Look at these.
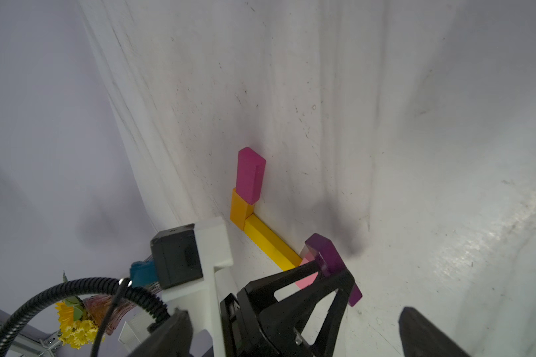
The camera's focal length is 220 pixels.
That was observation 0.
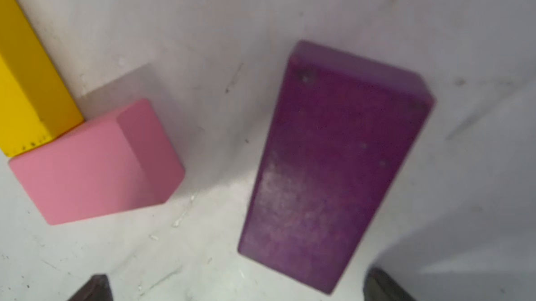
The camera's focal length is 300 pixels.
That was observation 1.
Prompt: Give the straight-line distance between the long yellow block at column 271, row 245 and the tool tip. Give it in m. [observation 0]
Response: 0.195 m

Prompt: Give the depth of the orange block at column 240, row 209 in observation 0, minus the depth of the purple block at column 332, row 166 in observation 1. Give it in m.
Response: 0.224 m

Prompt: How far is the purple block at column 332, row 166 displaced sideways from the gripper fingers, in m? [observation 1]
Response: Right by 0.022 m

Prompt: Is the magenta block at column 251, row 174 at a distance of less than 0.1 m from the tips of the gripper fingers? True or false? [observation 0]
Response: False

